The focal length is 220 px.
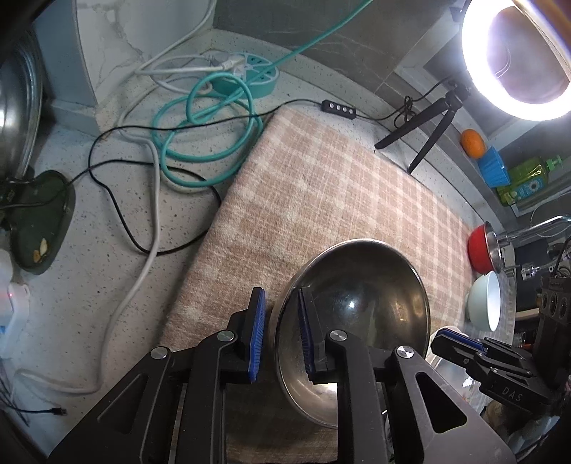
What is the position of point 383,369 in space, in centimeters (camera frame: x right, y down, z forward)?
(3.8, 5.0, 6.6)

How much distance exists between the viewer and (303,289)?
0.119 m

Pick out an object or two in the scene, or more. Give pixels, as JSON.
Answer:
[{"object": "desk", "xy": [89, 271]}, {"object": "red bowl", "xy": [480, 246]}, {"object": "pale green bowl", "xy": [487, 302]}]

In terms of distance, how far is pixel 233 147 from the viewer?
24.8cm

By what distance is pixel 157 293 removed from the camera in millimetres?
186

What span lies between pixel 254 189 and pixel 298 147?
86mm

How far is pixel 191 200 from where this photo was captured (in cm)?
22.3

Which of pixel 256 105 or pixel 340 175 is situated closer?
pixel 340 175

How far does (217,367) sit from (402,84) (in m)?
0.549

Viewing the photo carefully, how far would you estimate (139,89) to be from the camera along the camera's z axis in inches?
8.39

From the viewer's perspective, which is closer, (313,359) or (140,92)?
(313,359)

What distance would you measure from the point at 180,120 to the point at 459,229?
1.710 feet

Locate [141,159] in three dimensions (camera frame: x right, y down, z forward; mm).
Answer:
(-169, -94, 215)

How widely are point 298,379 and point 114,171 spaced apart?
0.941 ft

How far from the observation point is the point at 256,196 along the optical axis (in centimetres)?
20.8

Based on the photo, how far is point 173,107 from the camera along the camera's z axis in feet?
0.816

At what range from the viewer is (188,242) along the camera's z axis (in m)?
0.210

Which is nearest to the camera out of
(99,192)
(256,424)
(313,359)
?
(313,359)
